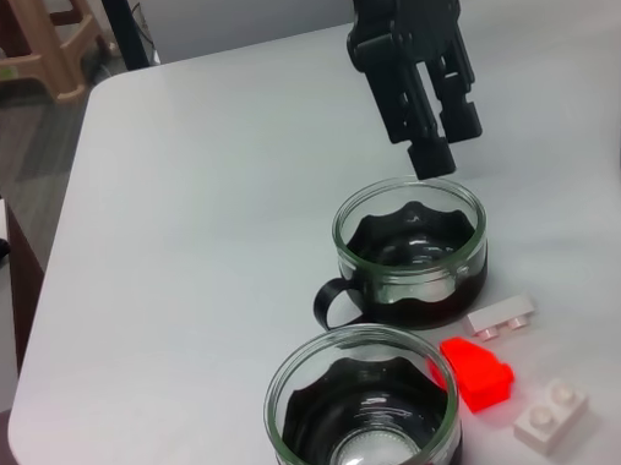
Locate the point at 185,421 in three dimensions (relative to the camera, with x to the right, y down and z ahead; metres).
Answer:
(-0.059, 0.090, 0.356)

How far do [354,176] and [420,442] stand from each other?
209mm

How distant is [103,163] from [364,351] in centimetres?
31.2

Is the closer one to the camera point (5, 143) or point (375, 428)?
point (375, 428)

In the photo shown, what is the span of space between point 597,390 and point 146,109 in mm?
426

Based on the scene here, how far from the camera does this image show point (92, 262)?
1.538ft

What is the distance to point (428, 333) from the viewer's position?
0.369m

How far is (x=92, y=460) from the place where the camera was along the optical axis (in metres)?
0.350

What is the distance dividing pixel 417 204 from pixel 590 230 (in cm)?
9.6

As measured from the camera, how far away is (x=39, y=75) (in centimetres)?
231.0

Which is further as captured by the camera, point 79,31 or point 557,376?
point 79,31

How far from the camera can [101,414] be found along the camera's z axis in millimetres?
371

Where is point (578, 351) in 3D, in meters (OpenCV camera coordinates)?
(0.124, 0.055, 0.341)

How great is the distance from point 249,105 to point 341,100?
7.5 centimetres

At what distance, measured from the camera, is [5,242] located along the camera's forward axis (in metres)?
0.856

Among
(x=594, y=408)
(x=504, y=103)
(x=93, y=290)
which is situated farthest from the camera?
(x=504, y=103)

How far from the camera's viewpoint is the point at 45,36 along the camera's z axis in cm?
223.9

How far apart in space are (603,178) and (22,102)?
2.295 m

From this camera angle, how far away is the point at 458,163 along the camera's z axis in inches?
18.62

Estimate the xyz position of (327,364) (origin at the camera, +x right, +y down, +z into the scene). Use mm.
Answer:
(8, 58, 325)

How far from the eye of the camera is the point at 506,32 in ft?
1.968

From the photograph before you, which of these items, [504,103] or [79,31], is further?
[79,31]

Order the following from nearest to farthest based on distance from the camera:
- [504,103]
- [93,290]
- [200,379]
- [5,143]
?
[200,379] < [93,290] < [504,103] < [5,143]
